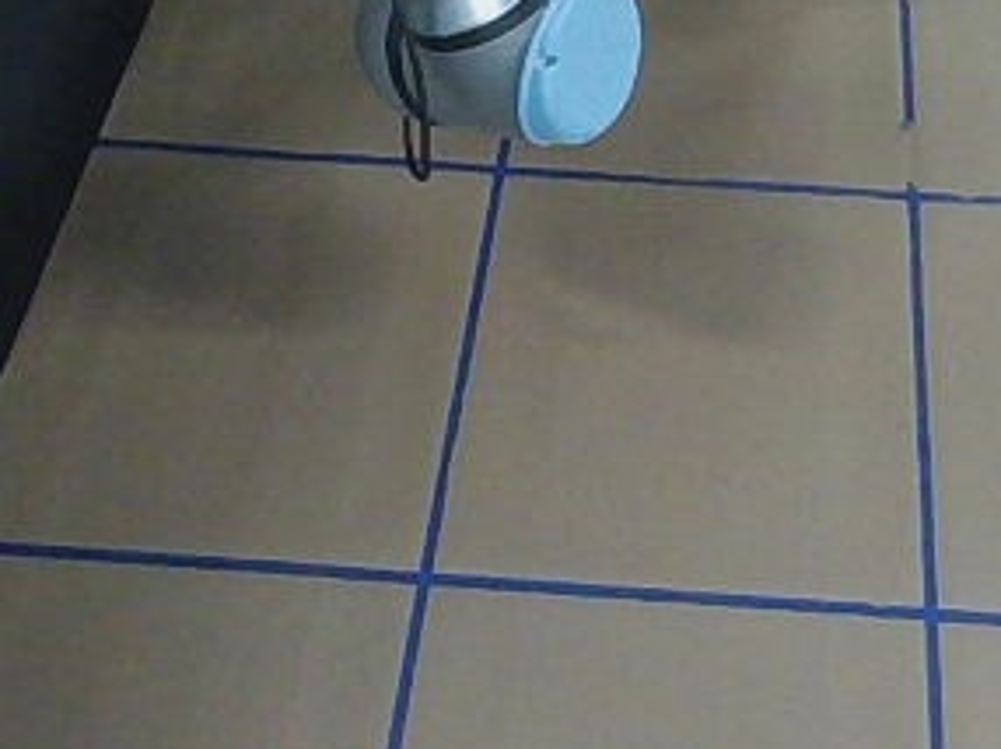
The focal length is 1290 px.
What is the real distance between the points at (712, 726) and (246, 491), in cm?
42.2
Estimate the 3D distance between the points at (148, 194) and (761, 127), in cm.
59.5
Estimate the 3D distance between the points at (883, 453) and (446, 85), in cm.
49.1
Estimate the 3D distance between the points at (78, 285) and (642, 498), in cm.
55.7
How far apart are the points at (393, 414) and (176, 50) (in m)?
0.500
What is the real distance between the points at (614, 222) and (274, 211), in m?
0.324
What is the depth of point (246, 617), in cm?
100.4
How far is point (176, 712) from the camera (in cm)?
96.5
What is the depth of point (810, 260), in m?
1.196
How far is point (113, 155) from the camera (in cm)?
126.3
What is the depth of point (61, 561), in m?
1.033
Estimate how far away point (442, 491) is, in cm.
106.5
